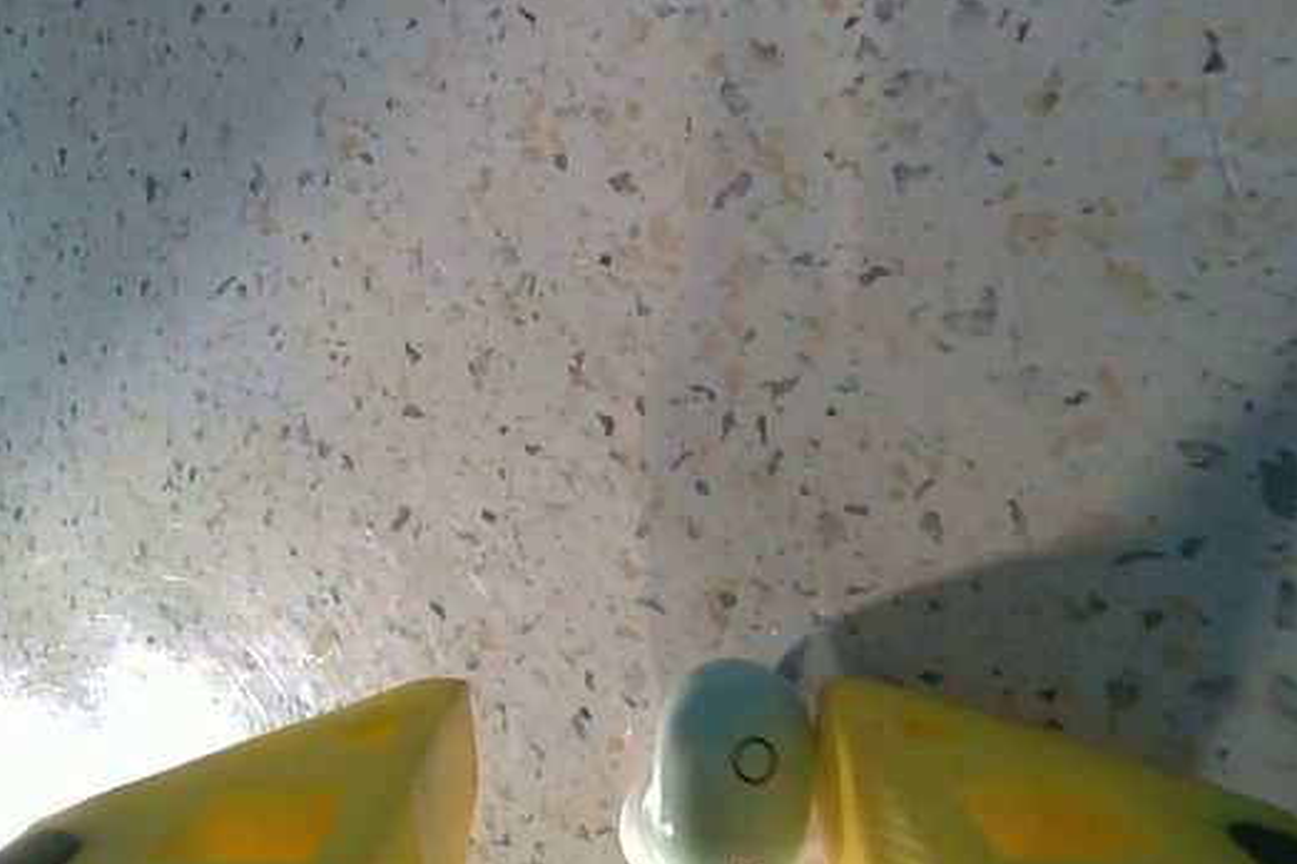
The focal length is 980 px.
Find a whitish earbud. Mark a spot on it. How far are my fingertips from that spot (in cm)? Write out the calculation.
Where the fingertips would meet: at (643, 728), depth ~ 9.3 cm
Whitish earbud: at (715, 822), depth ~ 8.9 cm
Ahead = object depth - fingertip depth = 8.9 - 9.3 = -0.4 cm
Right of the fingertips ~ 0.7 cm
Down from the fingertips ~ 0.7 cm
Total distance = sqrt(ahead**2 + right**2 + down**2) = sqrt((-0.4)**2 + 0.7**2 + 0.7**2) = 1.1 cm
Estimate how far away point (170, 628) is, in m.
0.158
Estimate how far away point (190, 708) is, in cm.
15.6
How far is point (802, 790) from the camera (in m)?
0.090
